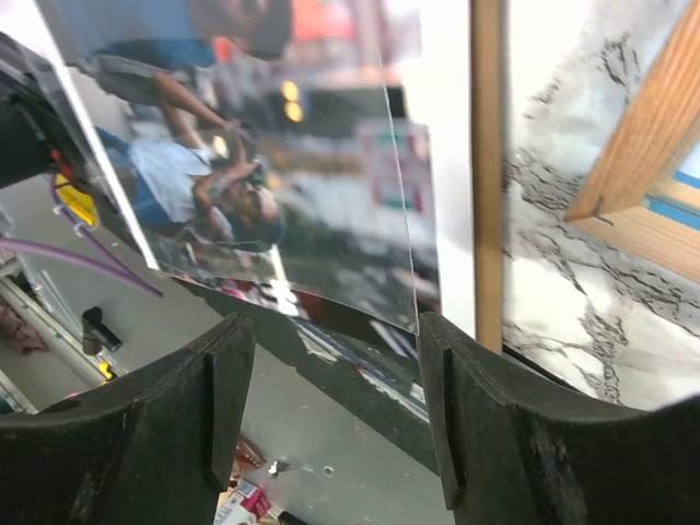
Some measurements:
- Gripper needs to go left or right to reach the blue strip seen at (672, 212)?
- right
